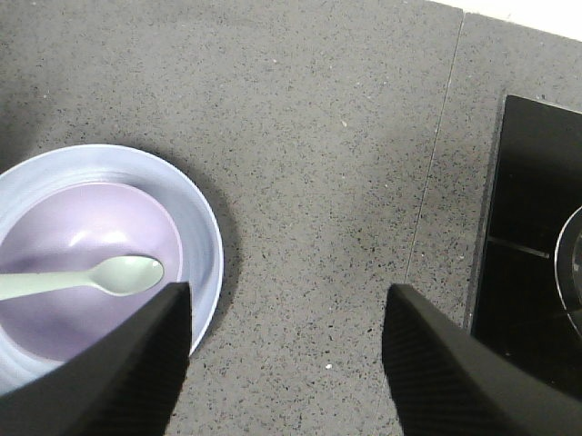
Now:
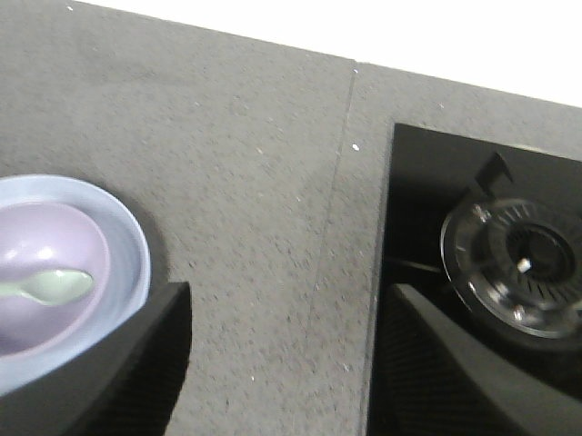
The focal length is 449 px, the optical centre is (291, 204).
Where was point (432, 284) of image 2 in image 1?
[539, 303]
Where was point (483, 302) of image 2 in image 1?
out of view
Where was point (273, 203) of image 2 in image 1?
[357, 189]
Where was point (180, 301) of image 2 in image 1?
on the gripper
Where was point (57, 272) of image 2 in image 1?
[127, 260]
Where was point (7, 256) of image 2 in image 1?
[75, 238]
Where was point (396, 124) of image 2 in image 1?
[509, 97]
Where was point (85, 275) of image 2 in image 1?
[155, 263]
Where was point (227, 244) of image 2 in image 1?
[305, 235]
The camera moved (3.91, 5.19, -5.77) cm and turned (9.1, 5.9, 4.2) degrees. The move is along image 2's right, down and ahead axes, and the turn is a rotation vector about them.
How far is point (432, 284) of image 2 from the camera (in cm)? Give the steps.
Same point in image 1: (539, 303)
Lens distortion: small
Without the rotation = (539, 303) rotated by (-9.1, -5.9, -4.2) degrees = (500, 357)
Disparity in y = 357 - 284 = 73 px
Pixels from centre = 357 - 204 = 153 px
Depth = (focal length * move down - pixels from centre * move ahead) / disparity = (449 * 5.19 - 153 * (-5.77)) / 73 = (2330.31 - (-882.81)) / 73 = 3213.12 / 73 = 44.0 cm
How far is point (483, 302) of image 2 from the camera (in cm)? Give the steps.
Same point in image 1: out of view, so can't triangulate
Estimated depth ~ 43.2 cm
